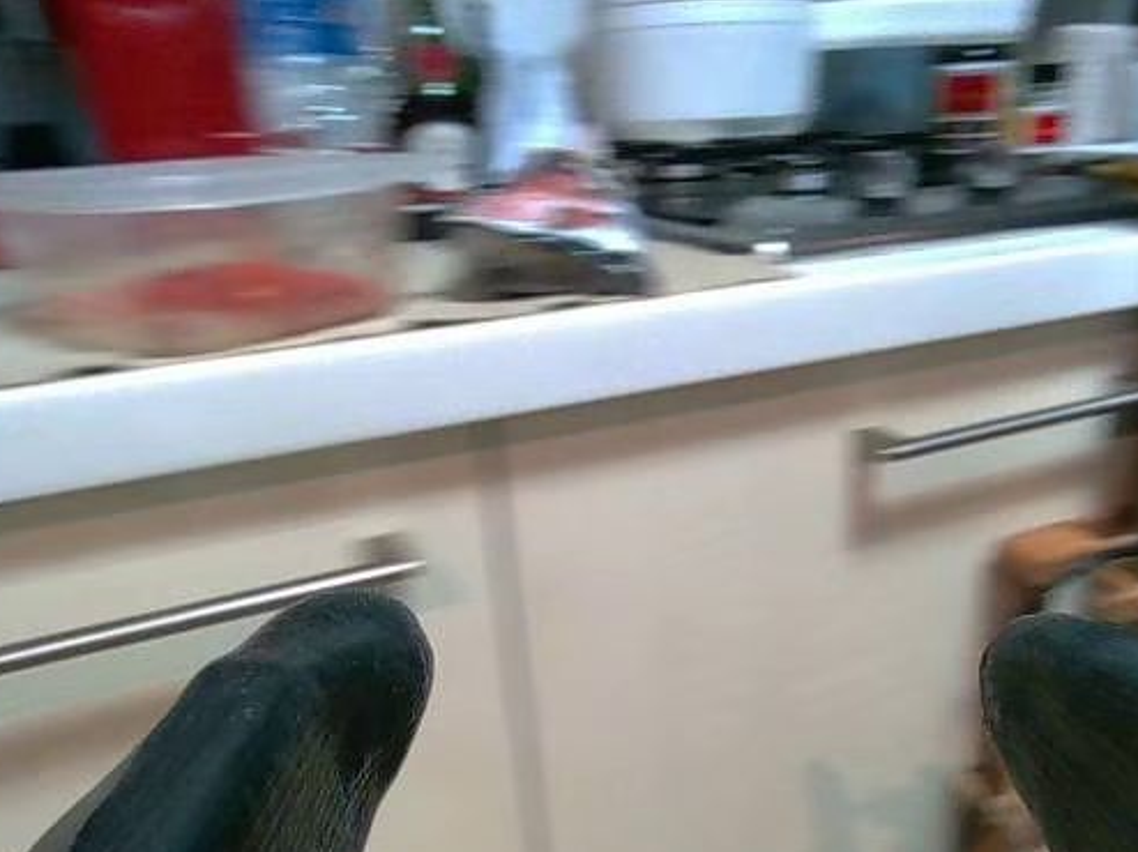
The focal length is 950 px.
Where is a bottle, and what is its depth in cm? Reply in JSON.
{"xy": [436, 130], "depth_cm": 71.5}
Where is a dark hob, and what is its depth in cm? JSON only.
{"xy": [809, 194], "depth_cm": 53.0}
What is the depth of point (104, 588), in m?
0.343
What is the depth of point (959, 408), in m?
0.484
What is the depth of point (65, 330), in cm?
33.8
